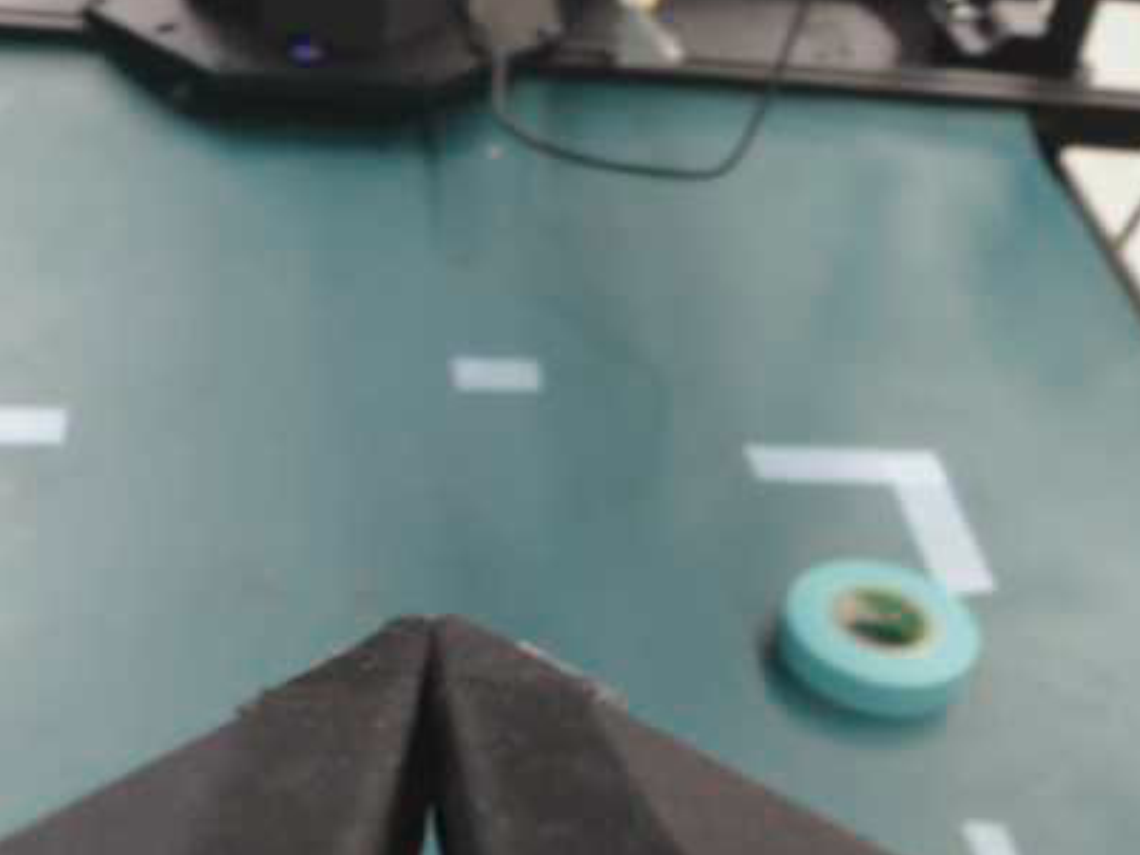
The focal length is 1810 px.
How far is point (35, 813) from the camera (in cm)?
43.3
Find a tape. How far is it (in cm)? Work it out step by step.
Position in the image: (877, 640)
Edges: (783, 608), (969, 669)
Size in the image = √((969 - 783)² + (669 - 608)²) = 196 px
Real size ≈ 5.1 cm
Depth = focal length × real size / size in the image = 1810 × 5.1 / 196 = 47.1 cm
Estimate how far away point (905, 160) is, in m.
0.729
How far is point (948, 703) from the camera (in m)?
0.485
